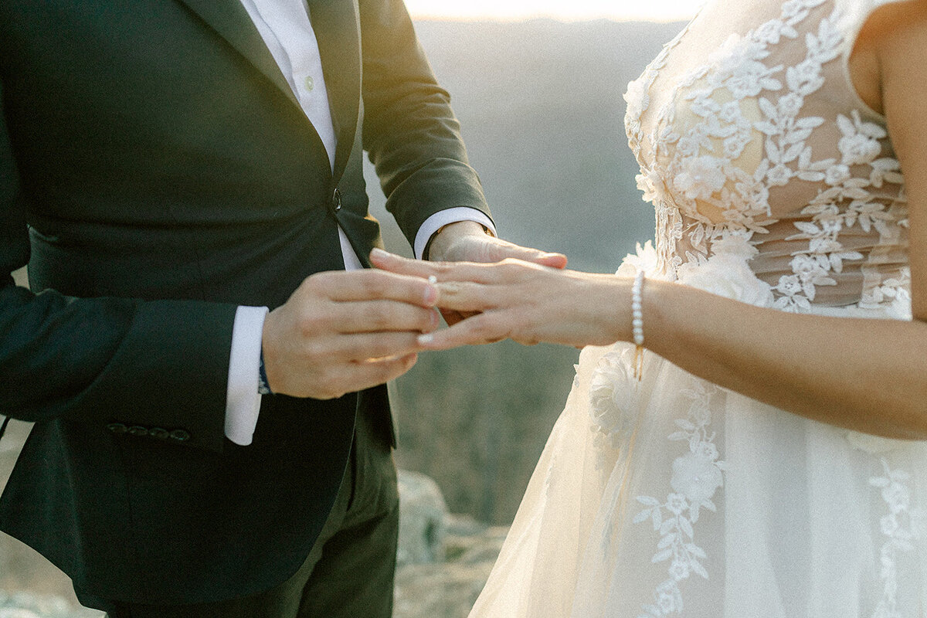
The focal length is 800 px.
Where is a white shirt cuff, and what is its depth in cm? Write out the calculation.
Position in the image: (244, 375)
Endpoints: (238, 444), (249, 307)
Apparent span = sqrt((249 - 238)^2 + (444 - 307)^2) = 137 px
Physical span ≈ 9.5 cm
Distance = focal length * physical span / apparent span = 800 * 9.5 / 137 = 55.5 cm
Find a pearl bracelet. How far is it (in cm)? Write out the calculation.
Position in the image: (638, 324)
Endpoints: (638, 272), (638, 379)
Apparent span = 379 - 272 = 107 px
Physical span ≈ 7.3 cm
Distance = focal length * physical span / apparent span = 800 * 7.3 / 107 = 54.6 cm
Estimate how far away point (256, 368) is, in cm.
55.2
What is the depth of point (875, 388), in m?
0.502
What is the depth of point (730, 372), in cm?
53.4
